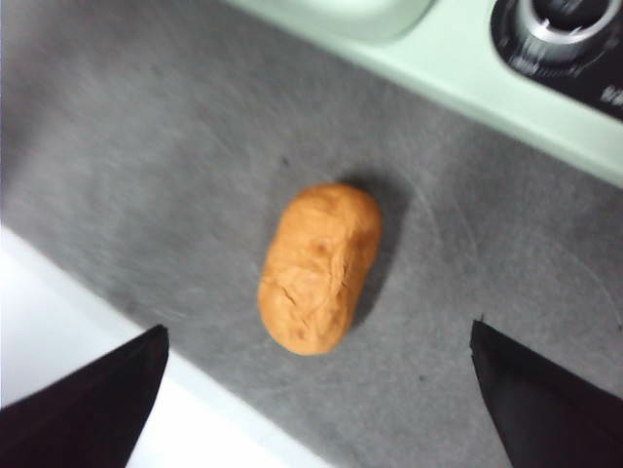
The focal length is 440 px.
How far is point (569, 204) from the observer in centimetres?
22.3

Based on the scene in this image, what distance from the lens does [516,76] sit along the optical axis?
7.05 inches

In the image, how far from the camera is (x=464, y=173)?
0.779 feet

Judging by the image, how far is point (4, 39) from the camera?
0.331 metres

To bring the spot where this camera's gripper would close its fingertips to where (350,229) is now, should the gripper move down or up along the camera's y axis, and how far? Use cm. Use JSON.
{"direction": "up", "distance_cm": 3.1}

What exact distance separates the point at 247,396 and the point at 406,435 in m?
0.098

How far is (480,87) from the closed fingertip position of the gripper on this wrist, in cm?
12.7

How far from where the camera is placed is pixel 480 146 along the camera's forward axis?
235mm

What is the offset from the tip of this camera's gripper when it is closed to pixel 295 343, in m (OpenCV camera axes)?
(-0.013, 0.025, 0.094)

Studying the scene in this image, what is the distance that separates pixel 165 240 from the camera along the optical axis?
289 mm

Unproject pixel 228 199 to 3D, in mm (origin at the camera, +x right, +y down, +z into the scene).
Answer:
(-58, -21, 276)

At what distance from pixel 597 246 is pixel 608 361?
57 millimetres

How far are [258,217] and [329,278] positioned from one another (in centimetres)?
8.2

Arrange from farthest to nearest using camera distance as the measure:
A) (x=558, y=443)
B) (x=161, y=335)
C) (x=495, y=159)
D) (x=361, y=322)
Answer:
(x=361, y=322), (x=495, y=159), (x=161, y=335), (x=558, y=443)

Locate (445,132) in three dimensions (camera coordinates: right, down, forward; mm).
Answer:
(69, -55, 240)

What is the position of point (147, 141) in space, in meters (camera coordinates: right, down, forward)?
(-0.114, -0.060, 0.293)

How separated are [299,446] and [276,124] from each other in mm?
195

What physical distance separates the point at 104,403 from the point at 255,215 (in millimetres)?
185

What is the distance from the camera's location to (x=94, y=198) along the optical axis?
30.5 cm

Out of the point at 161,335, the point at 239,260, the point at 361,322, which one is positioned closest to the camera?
the point at 161,335

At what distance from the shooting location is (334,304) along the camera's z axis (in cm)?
21.1

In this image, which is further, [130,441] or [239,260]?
[239,260]

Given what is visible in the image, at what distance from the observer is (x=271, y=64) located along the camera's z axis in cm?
26.9

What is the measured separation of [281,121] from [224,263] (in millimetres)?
95

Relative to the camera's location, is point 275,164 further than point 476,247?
Yes

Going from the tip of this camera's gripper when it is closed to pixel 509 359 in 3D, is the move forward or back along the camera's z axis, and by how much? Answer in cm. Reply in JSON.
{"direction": "back", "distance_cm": 2.4}

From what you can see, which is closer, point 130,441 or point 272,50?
point 130,441
